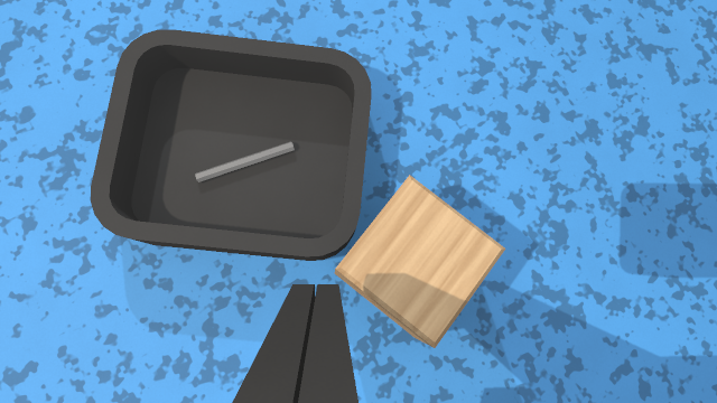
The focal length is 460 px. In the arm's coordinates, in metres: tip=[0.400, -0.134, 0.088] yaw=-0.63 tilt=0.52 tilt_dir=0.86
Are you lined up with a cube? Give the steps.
Cube: at (419, 262)
Where the gripper would land: (321, 296)
Gap right in the picture ≈ 0.035 m
Gap up in the picture ≈ 0.012 m
Picture right, in the arm's axes = (cos(yaw), sin(yaw)) = (cos(-0.63), sin(-0.63)) = (0.808, -0.589)
Picture up, in the arm's axes = (-sin(yaw), cos(yaw)) = (0.589, 0.808)
Move = gap right × picture right + gap up × picture up = 0.035 × (0.808, -0.589) + 0.012 × (0.589, 0.808) = (0.035, -0.011) m
Goal = tip + move = (0.400, -0.134) + (0.035, -0.011) = (0.435, -0.145) m
Distance to move = √(0.035² + (-0.011)²) = 0.037 m
Lined up (within 0.02 m)? 0.037 ≥ 0.02, so no
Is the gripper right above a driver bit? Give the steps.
Driver bit: at (244, 161)
Where the gripper would land: (321, 296)
Gap right in the picture ≈ -0.033 m
Gap up in the picture ≈ 0.057 m
Picture right, in the arm's axes = (cos(yaw), sin(yaw)) = (cos(-0.63), sin(-0.63)) = (0.808, -0.589)
Picture up, in the arm's axes = (-sin(yaw), cos(yaw)) = (0.589, 0.808)
Move = gap right × picture right + gap up × picture up = -0.033 × (0.808, -0.589) + 0.057 × (0.589, 0.808) = (0.007, 0.065) m
Goal = tip + move = (0.400, -0.134) + (0.007, 0.065) = (0.407, -0.069) m
Distance to move = √(0.007² + 0.065²) = 0.065 m
Lined up (within 0.02 m)? 0.065 ≥ 0.02, so no
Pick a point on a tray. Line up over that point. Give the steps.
Tray: at (225, 119)
Where the gripper would land: (321, 296)
Gap right in the picture ≈ -0.043 m
Gap up in the picture ≈ 0.078 m
Picture right, in the arm's axes = (cos(yaw), sin(yaw)) = (cos(-0.63), sin(-0.63)) = (0.808, -0.589)
Picture up, in the arm's axes = (-sin(yaw), cos(yaw)) = (0.589, 0.808)
Move = gap right × picture right + gap up × picture up = -0.043 × (0.808, -0.589) + 0.078 × (0.589, 0.808) = (0.011, 0.088) m
Goal = tip + move = (0.400, -0.134) + (0.011, 0.088) = (0.411, -0.046) m
Distance to move = √(0.011² + 0.088²) = 0.089 m
Lined up already (within 0.02 m)? 0.089 ≥ 0.02, so no
